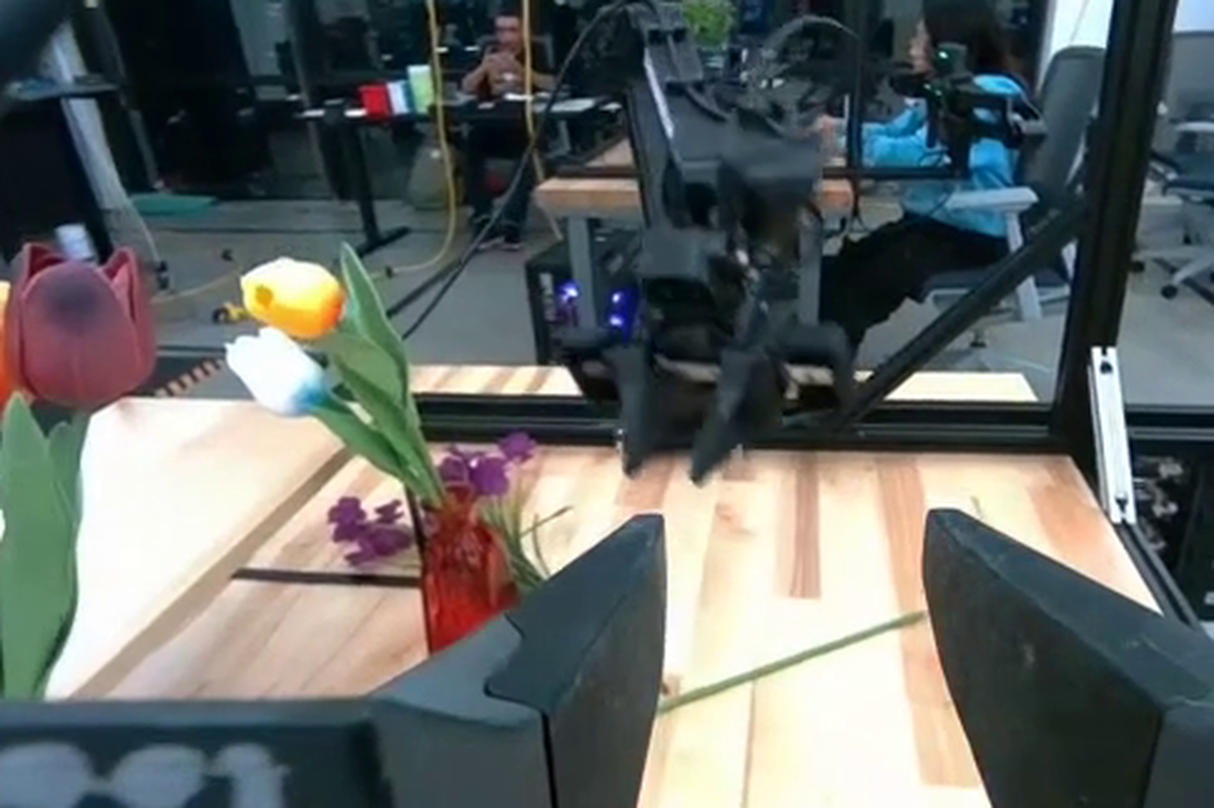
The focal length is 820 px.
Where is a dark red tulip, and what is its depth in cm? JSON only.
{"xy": [79, 302], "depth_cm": 23.8}
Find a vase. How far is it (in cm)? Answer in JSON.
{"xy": [467, 585], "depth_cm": 51.9}
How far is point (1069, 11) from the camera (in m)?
4.208
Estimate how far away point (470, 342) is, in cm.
336.6
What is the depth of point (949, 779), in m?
0.441
